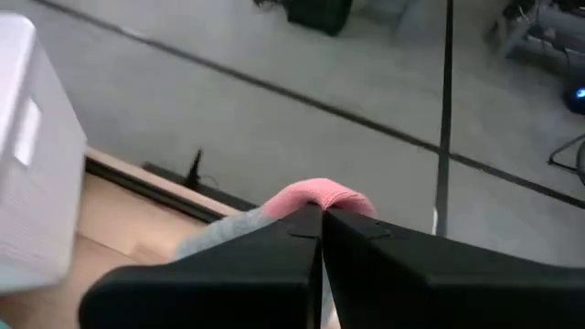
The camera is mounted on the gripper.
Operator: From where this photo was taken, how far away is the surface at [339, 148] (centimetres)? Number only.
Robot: 182.6
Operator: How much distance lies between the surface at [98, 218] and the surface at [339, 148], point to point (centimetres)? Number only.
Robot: 148.7
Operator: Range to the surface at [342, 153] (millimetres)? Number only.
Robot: 1802
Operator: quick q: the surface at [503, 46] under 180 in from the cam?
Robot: Yes
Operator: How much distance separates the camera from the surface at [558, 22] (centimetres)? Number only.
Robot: 225.4
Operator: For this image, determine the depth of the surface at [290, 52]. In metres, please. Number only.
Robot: 2.348
